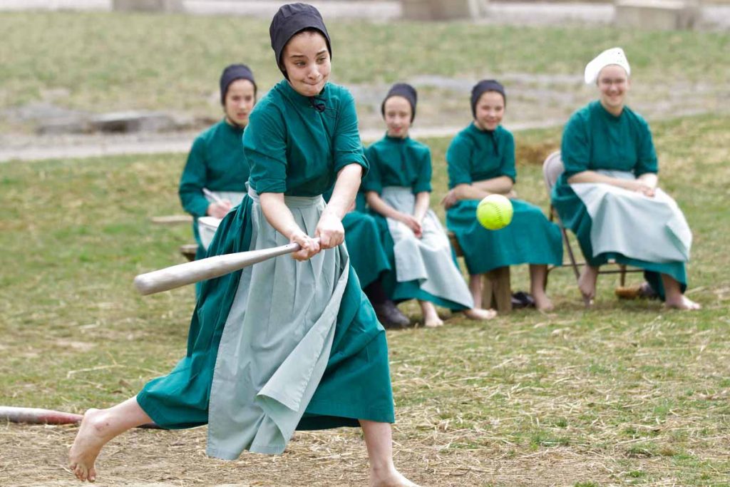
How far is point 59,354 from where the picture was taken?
591 inches

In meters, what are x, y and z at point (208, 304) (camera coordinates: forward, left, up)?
(9.24, 0.61, -0.24)

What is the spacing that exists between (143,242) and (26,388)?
387 inches

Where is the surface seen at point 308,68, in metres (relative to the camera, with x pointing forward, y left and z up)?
(8.88, 0.21, 0.66)

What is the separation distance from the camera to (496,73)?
40.0 meters

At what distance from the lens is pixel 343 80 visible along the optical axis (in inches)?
1532

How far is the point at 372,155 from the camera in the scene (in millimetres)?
16375

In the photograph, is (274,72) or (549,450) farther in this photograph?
(274,72)

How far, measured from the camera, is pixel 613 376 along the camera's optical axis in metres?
12.5

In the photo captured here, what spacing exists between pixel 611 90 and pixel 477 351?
294 centimetres

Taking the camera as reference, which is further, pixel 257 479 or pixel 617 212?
pixel 617 212

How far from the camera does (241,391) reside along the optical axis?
8.95 meters

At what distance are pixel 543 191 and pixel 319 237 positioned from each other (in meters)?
17.2

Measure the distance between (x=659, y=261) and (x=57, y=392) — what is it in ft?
15.6

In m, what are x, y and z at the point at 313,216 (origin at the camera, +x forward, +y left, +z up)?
(9.30, 0.20, 0.11)

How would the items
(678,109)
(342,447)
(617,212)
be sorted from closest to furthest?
(342,447) → (617,212) → (678,109)

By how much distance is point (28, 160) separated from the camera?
92.3ft

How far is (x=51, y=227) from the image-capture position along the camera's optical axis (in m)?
23.9

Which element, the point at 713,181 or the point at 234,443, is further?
the point at 713,181

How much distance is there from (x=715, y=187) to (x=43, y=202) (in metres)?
7.14

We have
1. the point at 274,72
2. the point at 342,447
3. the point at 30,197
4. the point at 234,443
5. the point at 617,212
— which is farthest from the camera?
the point at 274,72

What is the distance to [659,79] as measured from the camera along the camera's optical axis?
3769 cm

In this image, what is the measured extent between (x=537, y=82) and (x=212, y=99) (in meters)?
5.49
